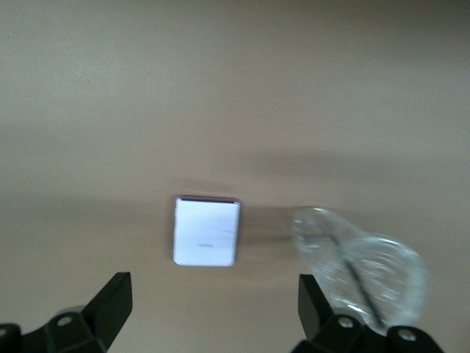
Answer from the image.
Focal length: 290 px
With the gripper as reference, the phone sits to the left.
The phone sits 14 inches from the camera.
